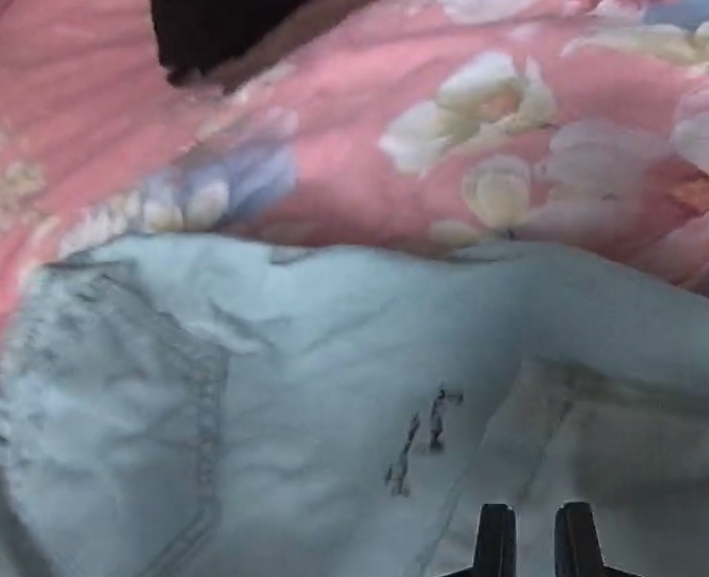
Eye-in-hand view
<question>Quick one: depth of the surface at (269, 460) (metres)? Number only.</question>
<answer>0.189</answer>
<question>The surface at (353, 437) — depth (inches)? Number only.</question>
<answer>7.0</answer>
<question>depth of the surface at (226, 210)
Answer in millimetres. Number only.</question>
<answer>325</answer>
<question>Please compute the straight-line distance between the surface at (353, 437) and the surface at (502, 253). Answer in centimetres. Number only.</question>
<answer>6.6</answer>
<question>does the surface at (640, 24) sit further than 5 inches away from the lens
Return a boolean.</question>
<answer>true</answer>
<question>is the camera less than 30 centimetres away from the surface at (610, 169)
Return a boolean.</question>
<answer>true</answer>
